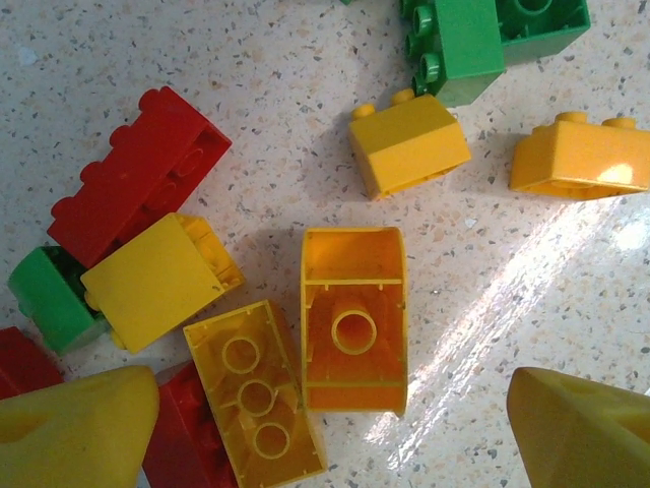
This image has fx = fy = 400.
With the camera's rightward direction counted as positive, is the sideways correction the gripper needs to line up with the red brick near (15, 361) negative or positive?
negative

Viewed upside down, would the red brick near (15, 361) look lower in the photo than the green brick near (548, 29)?
no

If the image were flipped vertically, which would be further left, the yellow brick near (353, 320) or the green brick near (548, 29)?
the yellow brick

Claim one: the yellow brick near (353, 320) sits left of the green brick near (548, 29). Claim two: the yellow brick near (353, 320) sits right of the green brick near (548, 29). Which claim is true, the second claim or the first claim?
the first claim

Would pulling the red brick near (15, 361) to the left bring it closer to the centre of the photo?
no

